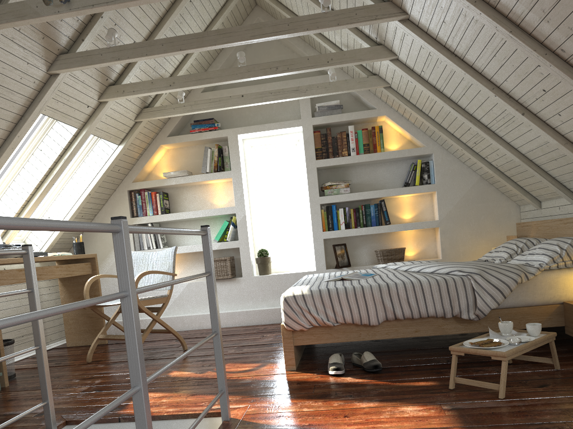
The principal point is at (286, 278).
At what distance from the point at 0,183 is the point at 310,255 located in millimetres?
2644

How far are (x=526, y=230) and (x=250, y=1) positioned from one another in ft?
9.97

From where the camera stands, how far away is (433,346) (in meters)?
3.02

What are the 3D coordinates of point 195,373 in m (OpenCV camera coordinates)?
(-0.55, 0.57, 2.94)

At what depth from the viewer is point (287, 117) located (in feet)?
15.3

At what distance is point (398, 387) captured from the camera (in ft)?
7.50

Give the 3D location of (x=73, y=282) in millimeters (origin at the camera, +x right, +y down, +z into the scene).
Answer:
(-1887, 40, 4350)

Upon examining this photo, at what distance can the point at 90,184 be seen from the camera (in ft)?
14.0

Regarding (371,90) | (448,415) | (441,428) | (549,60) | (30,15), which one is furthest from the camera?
(371,90)

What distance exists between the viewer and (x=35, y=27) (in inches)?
104

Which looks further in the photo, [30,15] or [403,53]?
[403,53]

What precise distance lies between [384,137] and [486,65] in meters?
2.04

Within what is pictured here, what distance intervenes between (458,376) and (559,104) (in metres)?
1.41

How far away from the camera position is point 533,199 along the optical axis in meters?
3.81

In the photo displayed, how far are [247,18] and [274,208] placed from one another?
174 cm

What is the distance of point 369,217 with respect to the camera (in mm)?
4504

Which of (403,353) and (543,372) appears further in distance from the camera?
(403,353)

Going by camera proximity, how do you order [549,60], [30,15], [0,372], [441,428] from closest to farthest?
[441,428] → [549,60] → [30,15] → [0,372]

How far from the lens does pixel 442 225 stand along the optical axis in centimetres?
438

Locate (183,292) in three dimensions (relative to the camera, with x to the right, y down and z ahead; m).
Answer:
(-0.99, 0.14, 4.73)

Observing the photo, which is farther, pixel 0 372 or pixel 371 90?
pixel 371 90

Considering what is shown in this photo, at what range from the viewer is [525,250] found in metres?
3.30

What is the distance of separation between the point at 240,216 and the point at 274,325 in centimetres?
107
